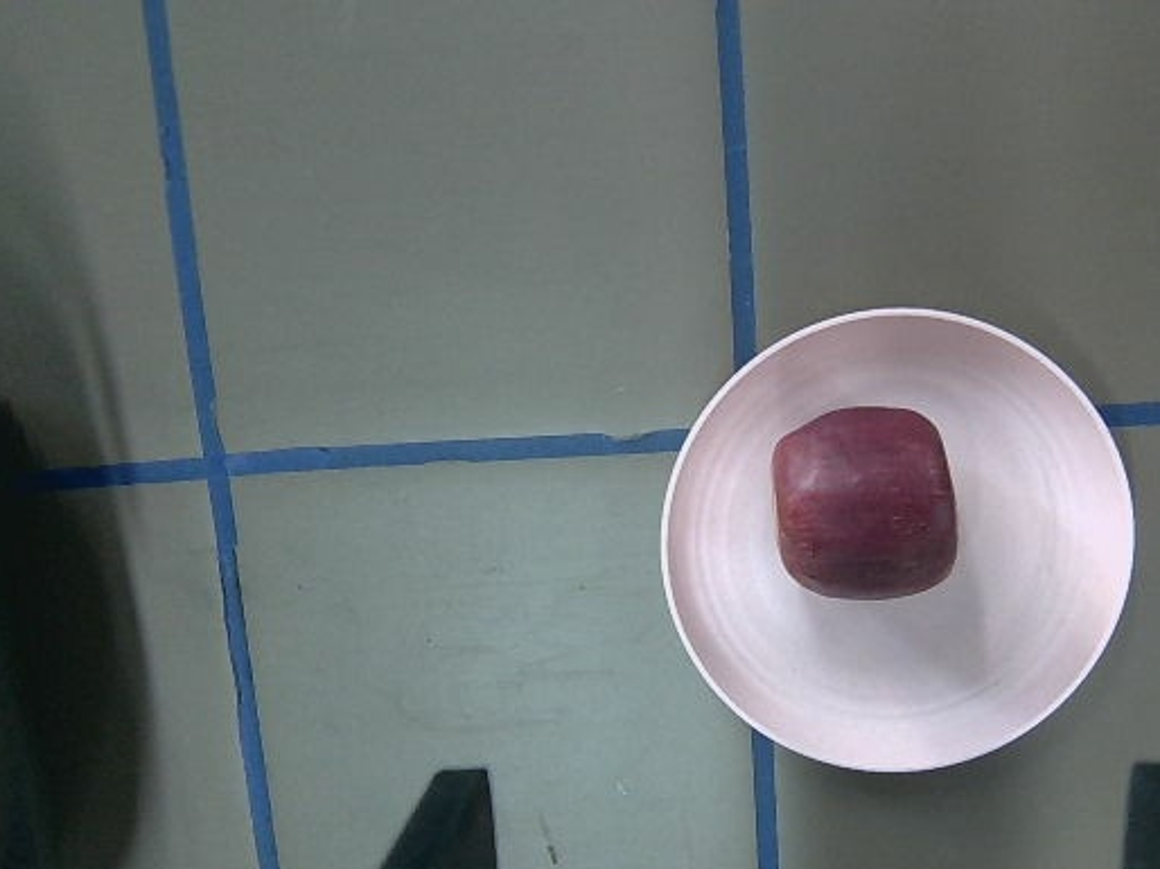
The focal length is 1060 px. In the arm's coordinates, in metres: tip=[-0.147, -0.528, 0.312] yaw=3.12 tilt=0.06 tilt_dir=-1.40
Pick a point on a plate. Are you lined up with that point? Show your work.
Plate: pixel (930, 678)
Where the gripper would land: (784, 545)
Gap right in the picture ≈ 0.066 m
Gap up in the picture ≈ -0.071 m
Picture right, in the arm's axes = (cos(yaw), sin(yaw)) = (cos(3.12), sin(3.12)) = (-1.000, 0.022)
Picture up, in the arm's axes = (-sin(yaw), cos(yaw)) = (-0.022, -1.000)
Move = gap right · picture right + gap up · picture up = 0.066 · (-1.000, 0.022) + (-0.071) · (-0.022, -1.000) = (-0.064, 0.072) m
Target = tip + move = (-0.147, -0.528) + (-0.064, 0.072) = (-0.211, -0.456) m
Distance to move = √((-0.064)² + 0.072²) = 0.096 m
Lined up (within 0.02 m)? 0.096 ≥ 0.02, so no
